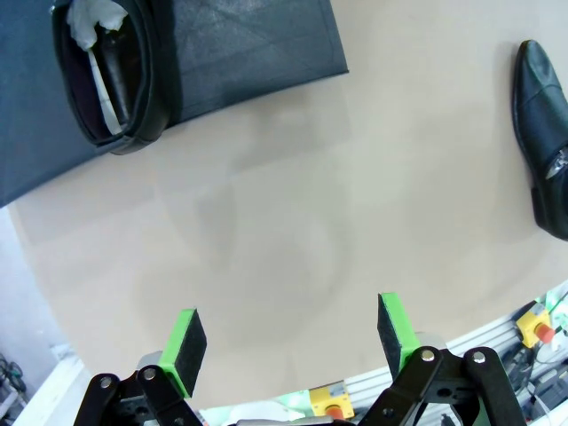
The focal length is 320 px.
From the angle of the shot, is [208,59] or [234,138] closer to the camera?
[208,59]

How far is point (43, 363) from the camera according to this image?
4.852ft

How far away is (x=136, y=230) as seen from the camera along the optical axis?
35.5cm

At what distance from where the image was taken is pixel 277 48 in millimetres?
249

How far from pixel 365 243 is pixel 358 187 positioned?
6.7cm

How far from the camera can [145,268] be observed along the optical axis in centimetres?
36.7

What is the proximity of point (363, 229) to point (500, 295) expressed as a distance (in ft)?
0.845

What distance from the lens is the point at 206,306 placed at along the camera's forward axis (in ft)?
1.257

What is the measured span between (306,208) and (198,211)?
121 millimetres

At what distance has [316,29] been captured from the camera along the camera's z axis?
24.4 cm

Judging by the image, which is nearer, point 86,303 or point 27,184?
point 27,184

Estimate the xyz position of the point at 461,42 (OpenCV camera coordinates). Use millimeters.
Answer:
(213, -216, 311)

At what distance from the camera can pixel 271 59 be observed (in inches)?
9.97

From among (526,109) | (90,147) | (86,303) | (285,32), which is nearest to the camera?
(285,32)

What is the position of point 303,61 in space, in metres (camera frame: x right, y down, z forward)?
(0.015, -0.136, 0.257)

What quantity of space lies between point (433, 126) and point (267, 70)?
205 millimetres

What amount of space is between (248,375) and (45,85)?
43.4 centimetres

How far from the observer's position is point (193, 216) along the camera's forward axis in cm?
35.4

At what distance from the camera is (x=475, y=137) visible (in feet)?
1.123

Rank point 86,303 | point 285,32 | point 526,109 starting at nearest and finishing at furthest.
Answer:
point 285,32 < point 526,109 < point 86,303

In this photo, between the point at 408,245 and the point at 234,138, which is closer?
the point at 234,138

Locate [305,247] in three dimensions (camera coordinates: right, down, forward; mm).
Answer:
(22, 33, 368)

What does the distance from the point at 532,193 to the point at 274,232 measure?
368mm
